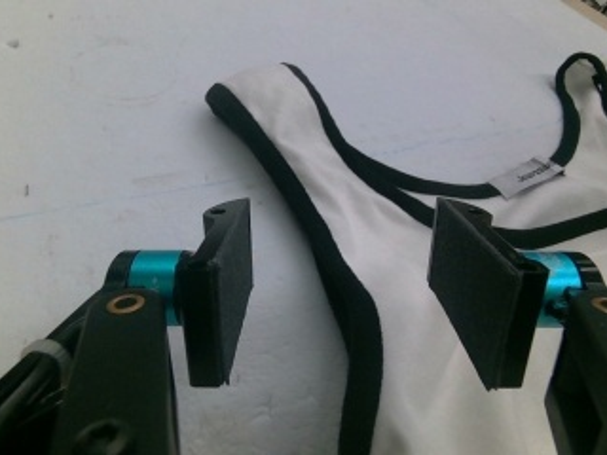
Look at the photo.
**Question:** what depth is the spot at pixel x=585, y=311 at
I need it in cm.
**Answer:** 6.7 centimetres

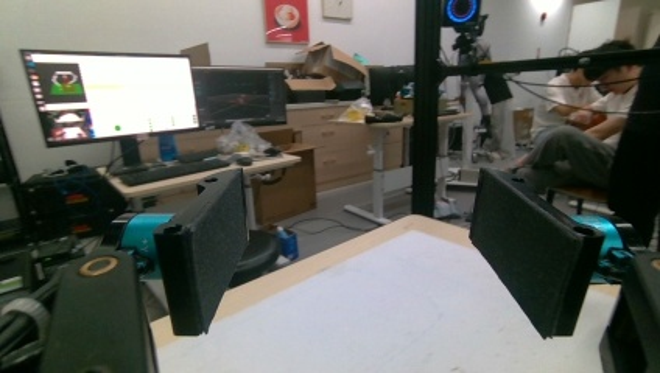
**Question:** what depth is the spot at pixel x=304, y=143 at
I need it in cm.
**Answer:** 293.6 centimetres

